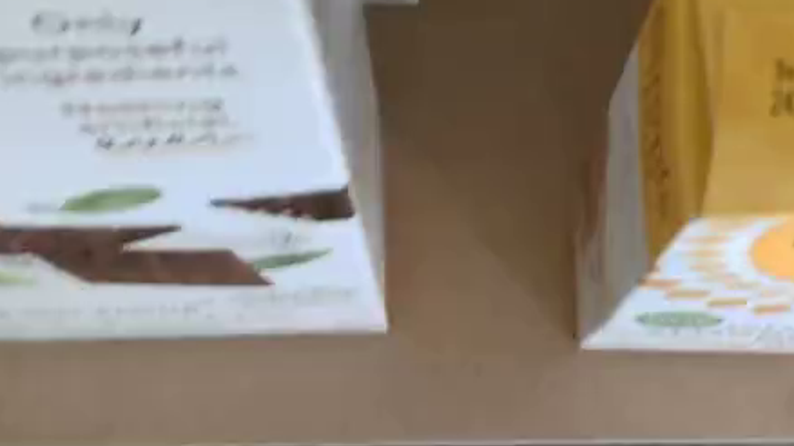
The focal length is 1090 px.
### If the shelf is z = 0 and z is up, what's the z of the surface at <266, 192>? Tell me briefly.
It's 13.0 cm up.

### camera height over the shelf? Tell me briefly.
It's 29.2 cm up.

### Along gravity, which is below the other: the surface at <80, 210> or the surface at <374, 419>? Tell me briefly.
The surface at <374, 419> is lower.

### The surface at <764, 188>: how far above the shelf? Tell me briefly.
It's 13.5 cm up.

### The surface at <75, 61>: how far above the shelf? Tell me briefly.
It's 17.8 cm up.

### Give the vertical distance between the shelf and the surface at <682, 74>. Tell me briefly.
Its height is 13.1 cm.

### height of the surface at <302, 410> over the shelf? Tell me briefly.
It's 0.0 cm up.

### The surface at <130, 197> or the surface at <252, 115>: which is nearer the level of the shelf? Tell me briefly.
It's the surface at <130, 197>.

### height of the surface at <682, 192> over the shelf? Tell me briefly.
Its height is 12.9 cm.

